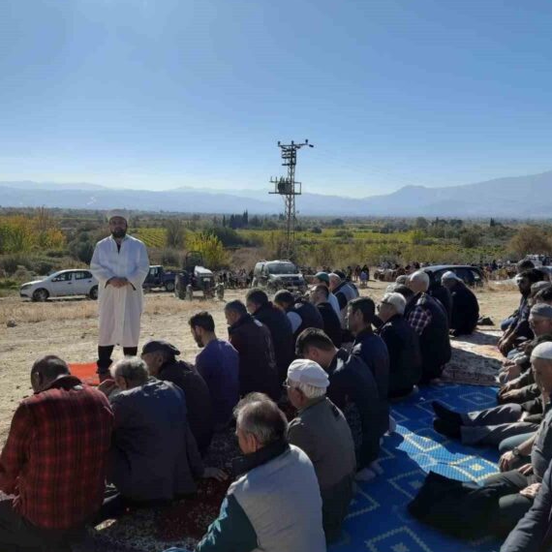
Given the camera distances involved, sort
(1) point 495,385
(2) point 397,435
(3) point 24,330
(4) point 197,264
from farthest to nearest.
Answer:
(4) point 197,264 > (3) point 24,330 > (1) point 495,385 > (2) point 397,435

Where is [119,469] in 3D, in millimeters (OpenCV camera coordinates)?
(-866, 1070, 2938)

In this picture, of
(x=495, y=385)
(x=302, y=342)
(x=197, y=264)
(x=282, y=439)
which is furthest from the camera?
(x=197, y=264)

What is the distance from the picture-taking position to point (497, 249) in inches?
2254

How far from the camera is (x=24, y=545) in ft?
8.56

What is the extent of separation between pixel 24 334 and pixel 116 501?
9281 mm

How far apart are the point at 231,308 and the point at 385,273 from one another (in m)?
25.3

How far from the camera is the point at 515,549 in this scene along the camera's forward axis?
2.32 m

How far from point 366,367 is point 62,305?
16939 mm

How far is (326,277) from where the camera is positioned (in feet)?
24.1

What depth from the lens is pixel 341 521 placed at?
3042 millimetres

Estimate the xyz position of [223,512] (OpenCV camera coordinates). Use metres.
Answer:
(-0.21, 0.95, 2.12)

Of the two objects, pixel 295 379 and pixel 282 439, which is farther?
pixel 295 379

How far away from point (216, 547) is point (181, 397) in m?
0.95

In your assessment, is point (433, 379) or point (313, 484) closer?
point (313, 484)

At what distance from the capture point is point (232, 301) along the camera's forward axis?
15.6ft

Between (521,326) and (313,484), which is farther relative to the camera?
(521,326)

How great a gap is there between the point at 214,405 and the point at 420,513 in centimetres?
174

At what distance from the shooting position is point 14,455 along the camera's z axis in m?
2.41

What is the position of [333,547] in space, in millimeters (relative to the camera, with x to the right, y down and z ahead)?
(323, 1525, 2977)

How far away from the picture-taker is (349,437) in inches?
115

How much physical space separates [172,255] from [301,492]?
48324 millimetres

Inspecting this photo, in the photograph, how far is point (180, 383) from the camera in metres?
3.43
